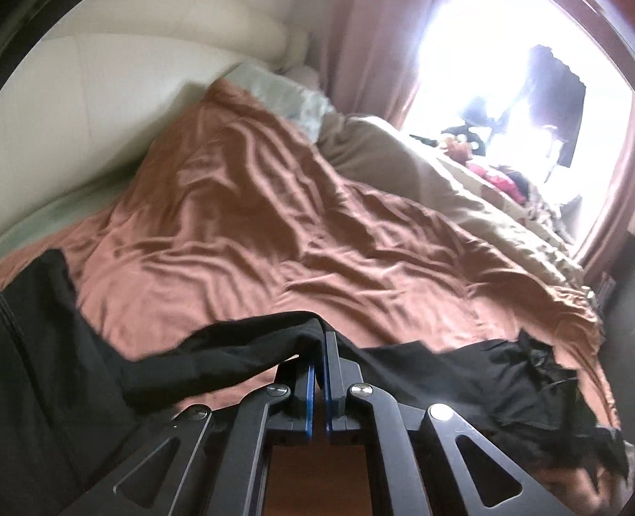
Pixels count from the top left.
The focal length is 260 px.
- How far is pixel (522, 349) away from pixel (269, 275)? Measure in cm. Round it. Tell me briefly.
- About 53 cm.
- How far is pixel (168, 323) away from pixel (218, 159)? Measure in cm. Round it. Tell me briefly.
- About 34 cm.
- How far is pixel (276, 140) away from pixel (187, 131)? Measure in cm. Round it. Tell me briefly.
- About 21 cm.
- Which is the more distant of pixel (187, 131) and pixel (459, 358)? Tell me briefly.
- Pixel (187, 131) is the farther one.
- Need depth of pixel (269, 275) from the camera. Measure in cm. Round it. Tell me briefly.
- Roughly 38 cm.
